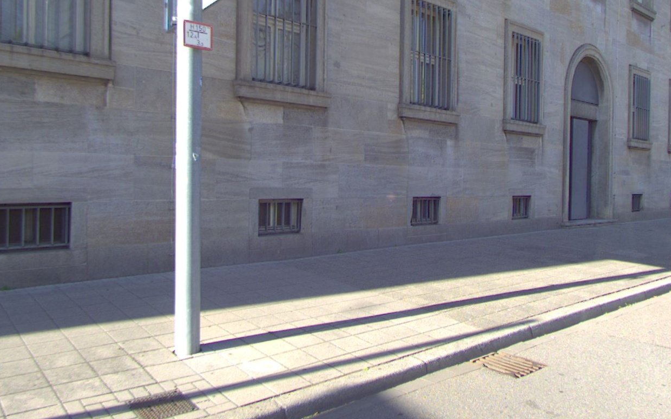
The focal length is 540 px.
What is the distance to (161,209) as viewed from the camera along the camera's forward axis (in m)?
6.89

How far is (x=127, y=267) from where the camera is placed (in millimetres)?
6758

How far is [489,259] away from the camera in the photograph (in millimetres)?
8682

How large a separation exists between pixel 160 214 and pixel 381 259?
10.8 feet

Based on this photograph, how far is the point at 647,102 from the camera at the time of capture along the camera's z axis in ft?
54.4

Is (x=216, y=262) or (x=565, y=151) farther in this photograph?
(x=565, y=151)

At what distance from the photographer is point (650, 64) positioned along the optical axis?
16811 mm

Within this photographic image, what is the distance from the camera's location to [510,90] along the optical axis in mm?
11822

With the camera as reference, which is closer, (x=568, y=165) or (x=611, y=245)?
(x=611, y=245)

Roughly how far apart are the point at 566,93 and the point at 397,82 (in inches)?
243

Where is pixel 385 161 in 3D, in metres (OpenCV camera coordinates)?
(0.89, -0.82, 9.52)

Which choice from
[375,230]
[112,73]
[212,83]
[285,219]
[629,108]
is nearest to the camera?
[112,73]

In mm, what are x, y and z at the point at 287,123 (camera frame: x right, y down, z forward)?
(-736, -1270, 8176)

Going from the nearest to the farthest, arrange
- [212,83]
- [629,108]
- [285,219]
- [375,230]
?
[212,83]
[285,219]
[375,230]
[629,108]

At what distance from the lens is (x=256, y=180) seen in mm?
7881

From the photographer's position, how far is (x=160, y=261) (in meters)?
7.01

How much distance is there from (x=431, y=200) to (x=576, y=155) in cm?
609

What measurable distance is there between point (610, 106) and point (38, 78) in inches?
573

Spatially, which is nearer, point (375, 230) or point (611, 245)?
point (375, 230)

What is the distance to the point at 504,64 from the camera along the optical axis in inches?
461

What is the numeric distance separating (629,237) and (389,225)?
19.8 ft

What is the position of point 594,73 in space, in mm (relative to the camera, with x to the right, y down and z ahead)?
(7306, -3688, 14852)

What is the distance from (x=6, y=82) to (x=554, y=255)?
8.37m
